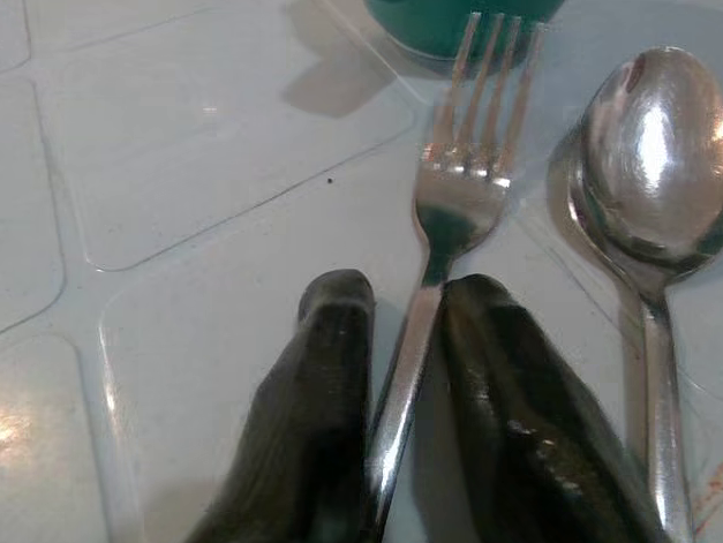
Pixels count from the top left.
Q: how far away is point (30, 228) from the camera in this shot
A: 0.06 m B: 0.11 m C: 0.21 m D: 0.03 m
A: B
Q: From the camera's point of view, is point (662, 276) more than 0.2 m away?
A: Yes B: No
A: B
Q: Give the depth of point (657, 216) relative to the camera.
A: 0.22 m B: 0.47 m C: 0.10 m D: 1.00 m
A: C
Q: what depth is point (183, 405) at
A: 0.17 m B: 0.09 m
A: B
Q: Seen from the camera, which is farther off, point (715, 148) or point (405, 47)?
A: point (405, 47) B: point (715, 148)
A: A
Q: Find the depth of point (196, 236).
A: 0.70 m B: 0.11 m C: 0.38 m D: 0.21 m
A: B
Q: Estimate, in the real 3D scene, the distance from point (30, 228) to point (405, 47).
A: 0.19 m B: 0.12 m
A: B
